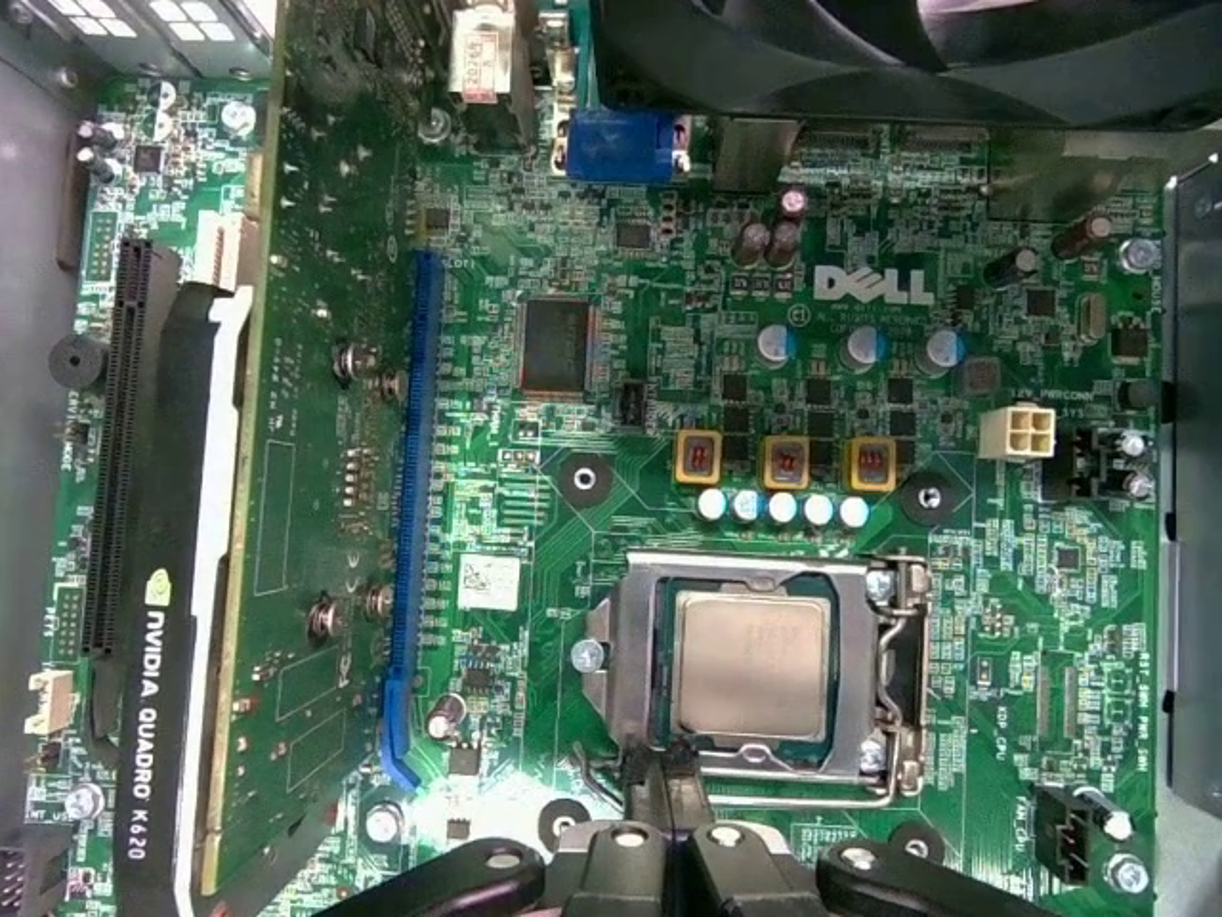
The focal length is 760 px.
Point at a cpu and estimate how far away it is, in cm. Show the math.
Location: (751, 660)
Edge pixels: (678, 663), (826, 668)
Size in pixels = √((826 - 678)² + (668 - 663)²) = 148 px
Real size ≈ 3.1 cm
Depth = focal length · real size / size in pixels = 760 · 3.1 / 148 = 15.9 cm
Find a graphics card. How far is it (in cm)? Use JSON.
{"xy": [161, 631], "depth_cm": 9.6}
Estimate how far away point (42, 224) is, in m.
0.167
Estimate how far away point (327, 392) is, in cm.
11.7
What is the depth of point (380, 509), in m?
0.143
